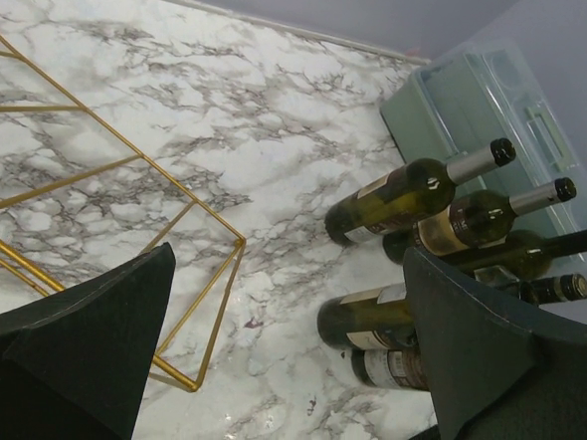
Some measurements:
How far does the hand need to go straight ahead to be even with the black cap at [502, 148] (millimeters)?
About 220mm
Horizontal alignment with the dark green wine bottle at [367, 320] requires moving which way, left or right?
Right
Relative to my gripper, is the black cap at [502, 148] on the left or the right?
Right
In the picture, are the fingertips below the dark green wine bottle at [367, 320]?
Nope
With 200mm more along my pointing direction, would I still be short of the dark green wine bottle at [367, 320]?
Nope
